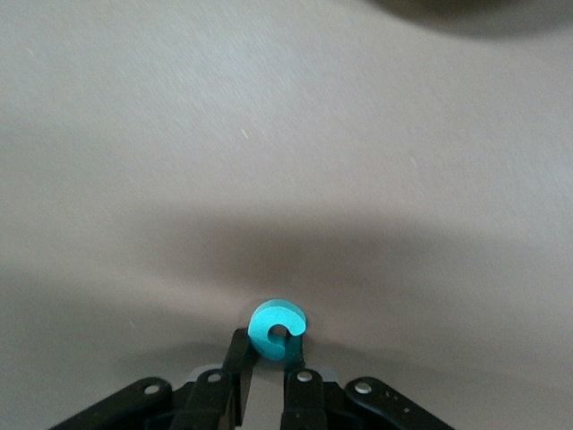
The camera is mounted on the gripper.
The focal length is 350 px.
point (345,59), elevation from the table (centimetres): 0.0
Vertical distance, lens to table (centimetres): 14.6
